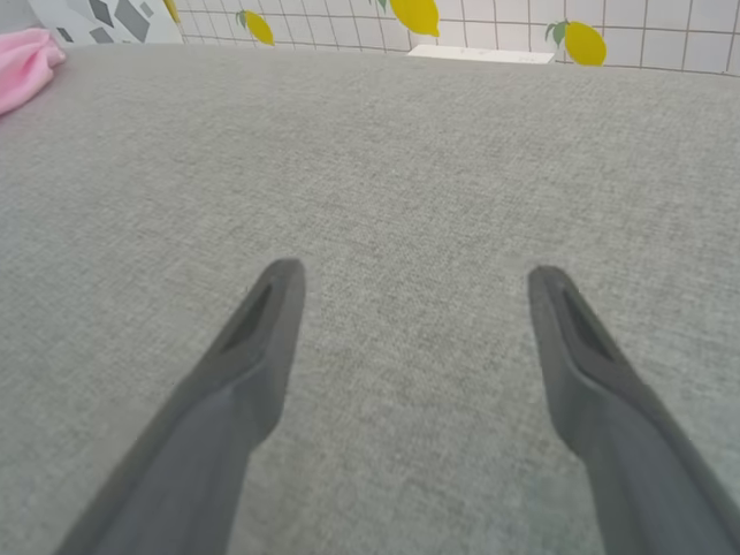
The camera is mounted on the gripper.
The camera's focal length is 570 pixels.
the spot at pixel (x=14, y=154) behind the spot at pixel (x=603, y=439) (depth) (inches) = 8.4
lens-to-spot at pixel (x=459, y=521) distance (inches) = 4.4
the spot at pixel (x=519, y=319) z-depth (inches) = 5.6
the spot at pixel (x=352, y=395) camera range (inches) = 5.3
